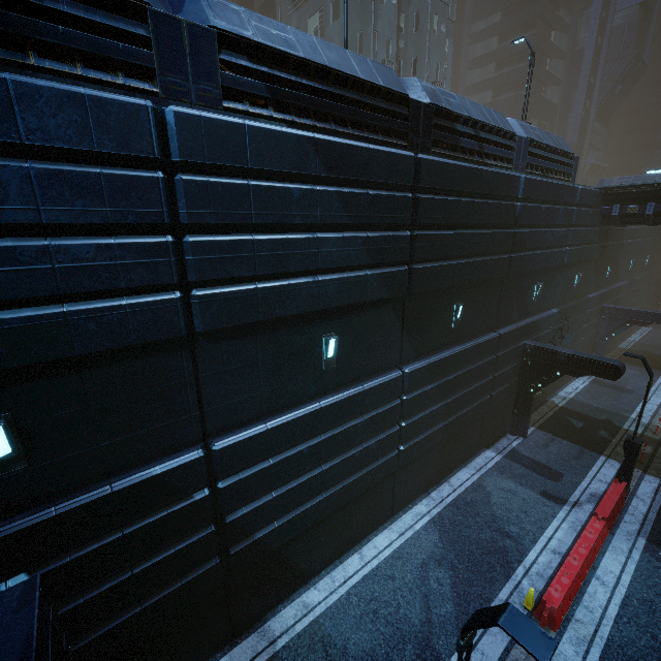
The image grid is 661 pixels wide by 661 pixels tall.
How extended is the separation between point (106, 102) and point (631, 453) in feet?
58.9

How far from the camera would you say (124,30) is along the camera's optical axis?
4.81 m

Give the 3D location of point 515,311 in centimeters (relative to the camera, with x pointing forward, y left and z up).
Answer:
(1466, -822, 85)

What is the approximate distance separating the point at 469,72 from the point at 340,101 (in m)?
49.9

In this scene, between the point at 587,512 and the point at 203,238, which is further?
the point at 587,512

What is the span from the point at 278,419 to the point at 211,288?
3.39 metres

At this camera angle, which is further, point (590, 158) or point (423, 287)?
point (590, 158)

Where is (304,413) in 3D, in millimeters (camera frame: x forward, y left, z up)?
(7984, 636, -2009)

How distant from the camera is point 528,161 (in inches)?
506

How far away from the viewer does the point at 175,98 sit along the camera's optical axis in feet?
17.5

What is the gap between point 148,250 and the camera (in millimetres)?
5195

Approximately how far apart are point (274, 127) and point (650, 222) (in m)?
20.3

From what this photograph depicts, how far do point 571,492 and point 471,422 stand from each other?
14.4 ft

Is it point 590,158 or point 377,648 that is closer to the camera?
point 377,648

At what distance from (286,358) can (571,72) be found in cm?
5820

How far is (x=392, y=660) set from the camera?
8086 millimetres

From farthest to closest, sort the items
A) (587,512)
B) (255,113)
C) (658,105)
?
(658,105) > (587,512) > (255,113)

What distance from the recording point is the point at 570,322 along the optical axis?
1912cm

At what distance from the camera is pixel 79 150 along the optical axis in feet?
14.6

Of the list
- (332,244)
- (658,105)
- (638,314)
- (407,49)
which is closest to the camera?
(332,244)

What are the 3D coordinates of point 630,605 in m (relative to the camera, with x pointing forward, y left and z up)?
(9.19, -8.34, -7.65)

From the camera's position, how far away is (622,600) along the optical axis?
30.6 feet

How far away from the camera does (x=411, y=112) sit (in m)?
8.53
